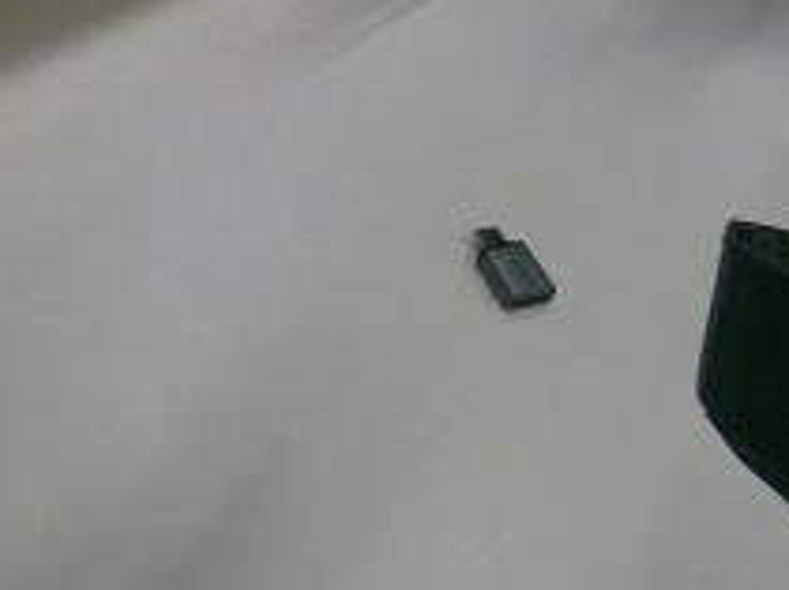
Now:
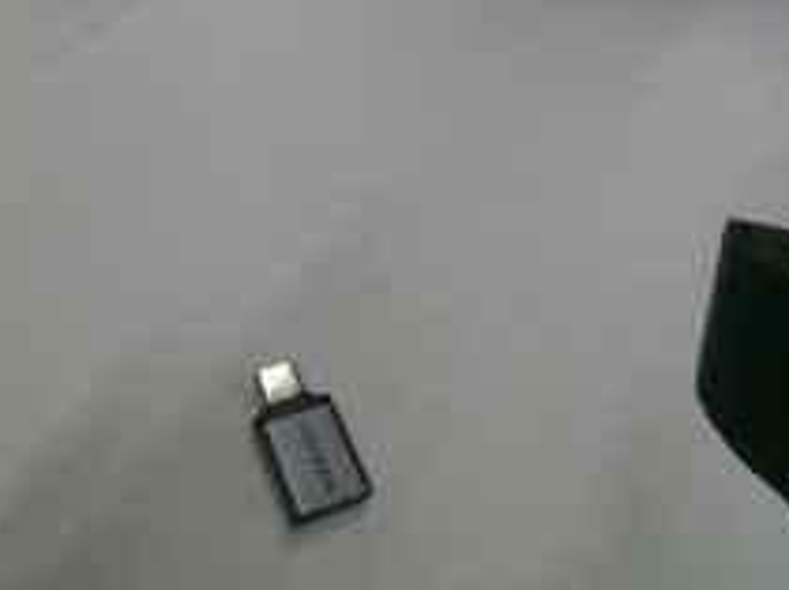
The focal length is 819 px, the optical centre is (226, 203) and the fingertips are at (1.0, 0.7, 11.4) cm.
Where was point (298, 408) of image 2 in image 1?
[504, 246]
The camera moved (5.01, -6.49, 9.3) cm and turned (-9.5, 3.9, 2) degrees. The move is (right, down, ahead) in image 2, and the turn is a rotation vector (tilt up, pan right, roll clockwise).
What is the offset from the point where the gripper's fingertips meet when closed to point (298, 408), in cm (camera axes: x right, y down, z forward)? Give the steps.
Match in image 1: (504, 246)
Lens distortion: small
With the camera's turn undone = (504, 246) rotated by (9.5, -3.9, -2) degrees = (443, 102)
Parallax in y = 102 − 408 = -306 px
Pixels from centre = 102 − 203 = -101 px
Depth = (focal length × move down − pixels from centre × move ahead) / parallax = (819 × (-6.49) − (-101) × 9.3) / (-306) = (-5315.31 − (-939.3)) / (-306) = -4376.01 / (-306) = 14.3 cm
Right of the camera = (x − centre x) × depth / focal length = (298 − 226) × 14.3 / 819 = 1.3 cm
Down from the camera = (y − centre y) × depth / focal length = (408 − 203) × 14.3 / 819 = 3.6 cm
Offset = (right, down, depth) − fingertips = (1.3, 3.6, 14.3) − (1.0, 0.7, 11.4) = (0.3, 2.9, 2.9) cm
Would the fingertips close on that exact spot? no
